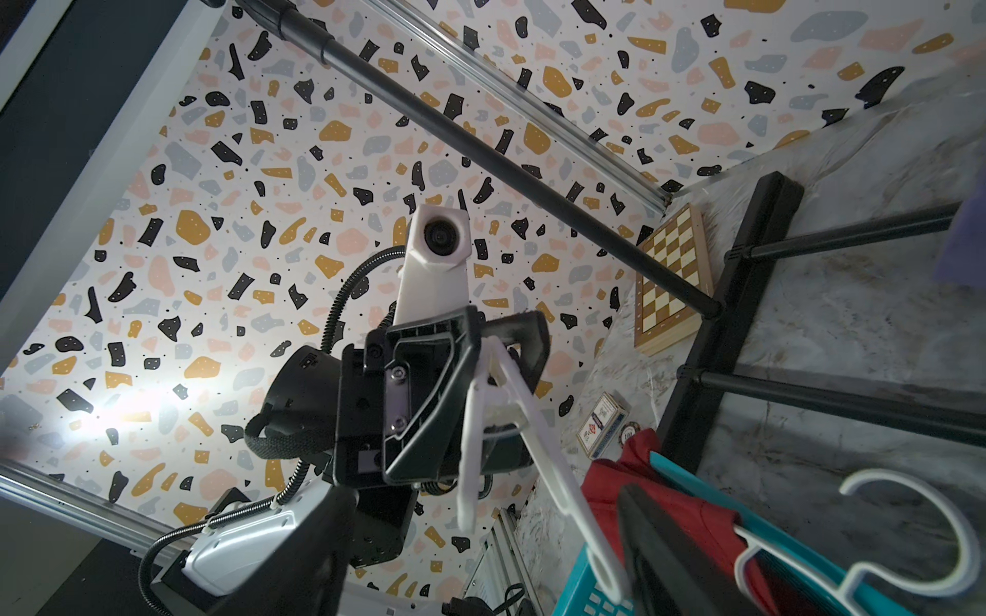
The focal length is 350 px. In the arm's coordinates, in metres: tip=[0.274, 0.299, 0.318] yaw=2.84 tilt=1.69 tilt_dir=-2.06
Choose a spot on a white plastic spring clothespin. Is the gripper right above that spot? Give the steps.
White plastic spring clothespin: at (557, 471)
Spot straight below the gripper: (488, 502)
Gap right in the image ~ 0.017 m
Gap up in the image ~ 0.001 m
Image right, in the arm's axes = (cos(yaw), sin(yaw)) = (cos(2.84), sin(2.84)) = (-0.955, 0.297)
Image up, in the arm's axes = (-sin(yaw), cos(yaw)) = (-0.297, -0.955)
Move = gap right * image right + gap up * image up = 0.017 * (-0.955, 0.297) + 0.001 * (-0.297, -0.955) = (-0.017, 0.004) m
New position = tip + move = (0.274, 0.299) + (-0.017, 0.004) = (0.257, 0.303) m
Length of the move = sqrt((-0.017)**2 + 0.004**2) = 0.017 m
Lined up (within 0.02 m)? 0.017 < 0.02, so yes
